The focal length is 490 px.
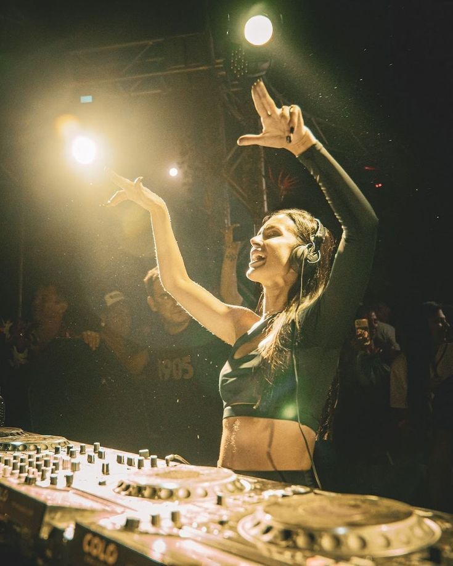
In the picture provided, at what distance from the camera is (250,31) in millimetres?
2889

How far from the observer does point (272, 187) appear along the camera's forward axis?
4594mm

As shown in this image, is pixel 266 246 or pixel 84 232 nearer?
pixel 266 246

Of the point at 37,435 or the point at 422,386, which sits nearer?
the point at 37,435

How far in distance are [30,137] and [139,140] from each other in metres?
1.12

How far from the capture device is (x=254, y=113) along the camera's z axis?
4582 mm

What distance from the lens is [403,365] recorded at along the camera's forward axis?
12.3 feet

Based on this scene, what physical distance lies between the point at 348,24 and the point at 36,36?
249 centimetres

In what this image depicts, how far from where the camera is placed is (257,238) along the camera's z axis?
2.00 m

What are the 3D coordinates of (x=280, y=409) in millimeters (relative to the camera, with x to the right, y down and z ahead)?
(180, 419, 1632)

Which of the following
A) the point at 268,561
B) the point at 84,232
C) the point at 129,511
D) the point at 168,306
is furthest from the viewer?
the point at 84,232

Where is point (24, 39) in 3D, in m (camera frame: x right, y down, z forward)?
(-1.65, -1.98, 4.01)

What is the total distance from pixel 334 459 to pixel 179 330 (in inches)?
60.8

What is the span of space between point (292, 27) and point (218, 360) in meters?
2.35

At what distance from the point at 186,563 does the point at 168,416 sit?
3.09 m

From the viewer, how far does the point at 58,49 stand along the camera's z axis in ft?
13.6

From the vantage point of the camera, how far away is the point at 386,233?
13.2 ft

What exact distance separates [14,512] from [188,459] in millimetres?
2685

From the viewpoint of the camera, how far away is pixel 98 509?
3.26ft

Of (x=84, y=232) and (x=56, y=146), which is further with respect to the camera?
(x=84, y=232)

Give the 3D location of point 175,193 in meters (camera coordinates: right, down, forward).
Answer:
(-0.56, -0.98, 5.42)

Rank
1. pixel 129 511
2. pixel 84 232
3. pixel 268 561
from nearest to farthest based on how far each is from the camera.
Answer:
pixel 268 561 < pixel 129 511 < pixel 84 232

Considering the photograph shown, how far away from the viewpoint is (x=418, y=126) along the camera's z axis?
10.8 feet
